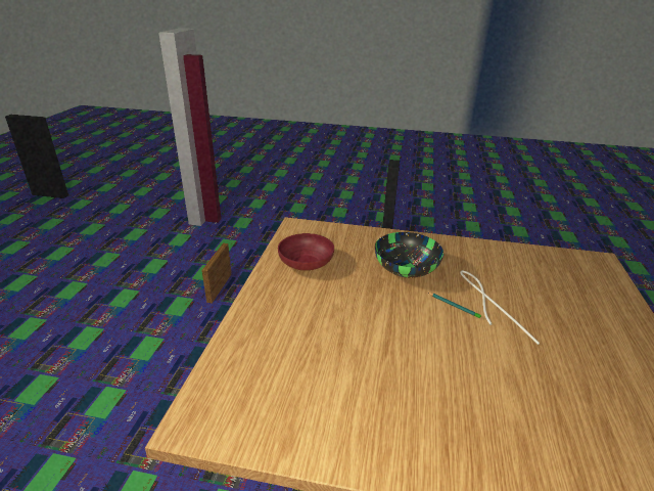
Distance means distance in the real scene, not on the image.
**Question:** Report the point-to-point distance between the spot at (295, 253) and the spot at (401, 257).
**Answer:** 277 millimeters

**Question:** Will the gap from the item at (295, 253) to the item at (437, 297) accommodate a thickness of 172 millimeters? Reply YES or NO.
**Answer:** YES

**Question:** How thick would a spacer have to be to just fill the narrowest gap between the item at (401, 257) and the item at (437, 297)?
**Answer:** 42 millimeters

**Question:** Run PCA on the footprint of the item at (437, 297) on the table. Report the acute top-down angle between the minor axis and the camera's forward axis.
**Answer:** 41 deg

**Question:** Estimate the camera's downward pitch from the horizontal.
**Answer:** 31 deg

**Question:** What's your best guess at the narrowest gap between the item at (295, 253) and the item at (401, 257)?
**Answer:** 102 millimeters

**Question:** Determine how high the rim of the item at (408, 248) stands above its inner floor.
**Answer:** 62 millimeters

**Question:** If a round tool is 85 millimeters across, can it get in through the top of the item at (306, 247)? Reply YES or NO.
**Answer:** YES

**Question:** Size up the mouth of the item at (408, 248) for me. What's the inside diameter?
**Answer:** 166 millimeters

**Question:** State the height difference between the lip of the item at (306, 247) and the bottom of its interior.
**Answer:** 45 millimeters

